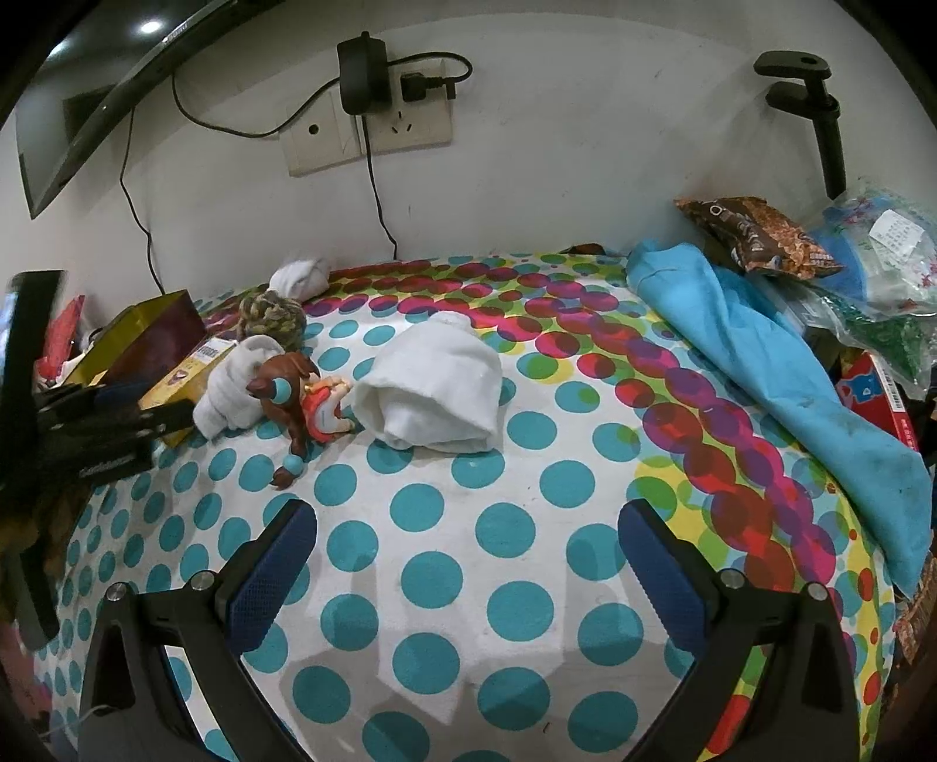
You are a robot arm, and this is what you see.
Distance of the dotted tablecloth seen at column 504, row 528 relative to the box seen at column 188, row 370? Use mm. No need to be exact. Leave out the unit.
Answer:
246
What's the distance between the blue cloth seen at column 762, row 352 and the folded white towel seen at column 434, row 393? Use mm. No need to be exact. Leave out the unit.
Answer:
189
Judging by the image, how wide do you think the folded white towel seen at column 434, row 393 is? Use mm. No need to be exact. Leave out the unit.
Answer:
66
